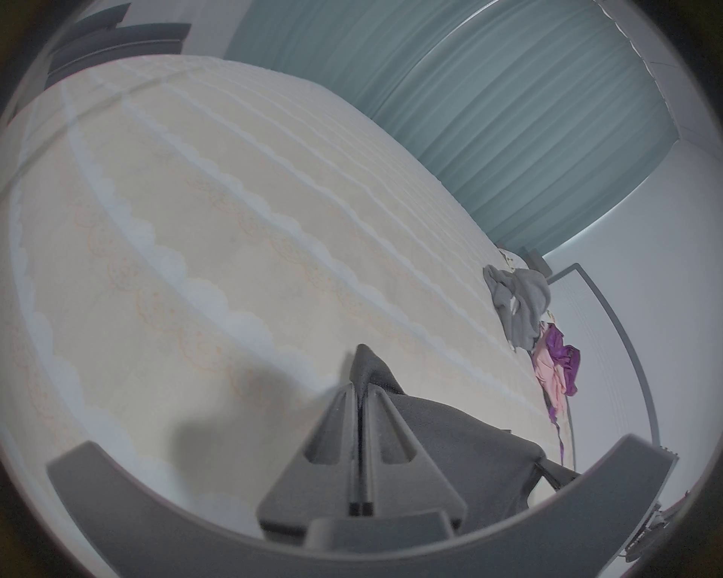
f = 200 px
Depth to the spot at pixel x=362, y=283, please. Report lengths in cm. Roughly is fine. 15 cm
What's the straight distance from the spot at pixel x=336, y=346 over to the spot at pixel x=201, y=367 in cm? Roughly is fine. 7 cm
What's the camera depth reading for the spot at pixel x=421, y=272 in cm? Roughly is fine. 22 cm
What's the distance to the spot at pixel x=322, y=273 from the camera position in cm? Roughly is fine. 13 cm
